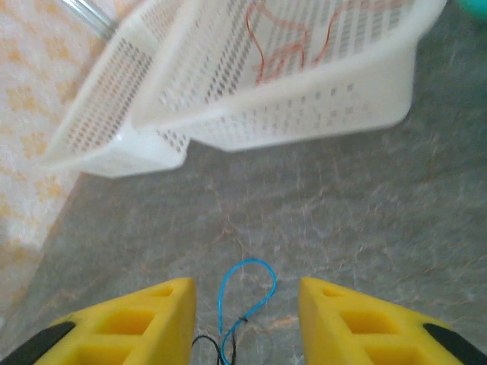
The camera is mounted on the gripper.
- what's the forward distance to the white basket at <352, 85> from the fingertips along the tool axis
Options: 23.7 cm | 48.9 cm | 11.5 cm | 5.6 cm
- 11.5 cm
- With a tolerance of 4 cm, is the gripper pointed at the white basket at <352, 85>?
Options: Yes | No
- No
